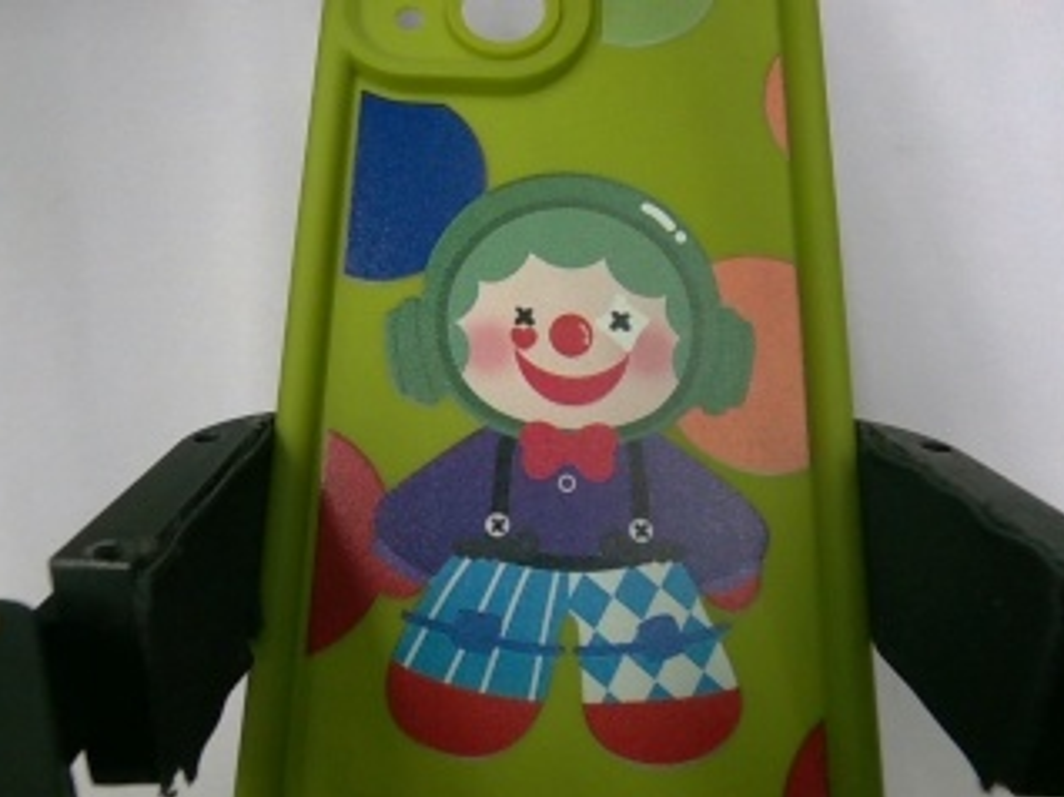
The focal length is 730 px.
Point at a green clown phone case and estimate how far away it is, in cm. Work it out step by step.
Position in the image: (567, 594)
Endpoints: (282, 401), (848, 401)
Size in the image = 848 - 282 = 566 px
Real size ≈ 6.3 cm
Distance = focal length × real size / size in the image = 730 × 6.3 / 566 = 8.1 cm
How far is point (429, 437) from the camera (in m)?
0.081
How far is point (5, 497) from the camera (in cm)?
16.8
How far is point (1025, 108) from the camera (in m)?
0.189
